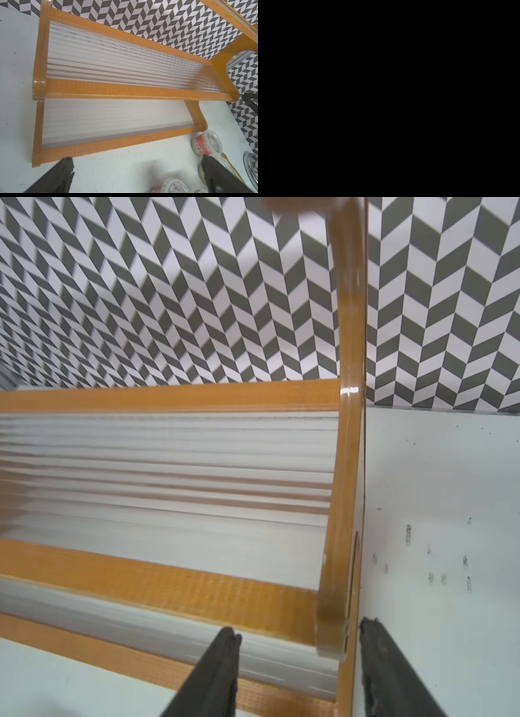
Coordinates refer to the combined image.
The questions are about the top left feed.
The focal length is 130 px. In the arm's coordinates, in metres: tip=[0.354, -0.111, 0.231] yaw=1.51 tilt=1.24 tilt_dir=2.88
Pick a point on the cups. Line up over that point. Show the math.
Cups: pixel (174, 186)
Where the gripper would land: (70, 189)
Gap right in the picture ≈ 0.192 m
Gap up in the picture ≈ 0.008 m
Picture right, in the arm's axes = (cos(yaw), sin(yaw)) = (cos(1.51), sin(1.51)) = (0.061, 0.998)
Picture up, in the arm's axes = (-sin(yaw), cos(yaw)) = (-0.998, 0.061)
Move = gap right * picture right + gap up * picture up = 0.192 * (0.061, 0.998) + 0.008 * (-0.998, 0.061) = (0.004, 0.192) m
Target = tip + move = (0.354, -0.111) + (0.004, 0.192) = (0.358, 0.081) m
Length of the move = sqrt(0.004^2 + 0.192^2) = 0.192 m
Lined up before moving (within 0.02 m)? 0.192 >= 0.02, so no
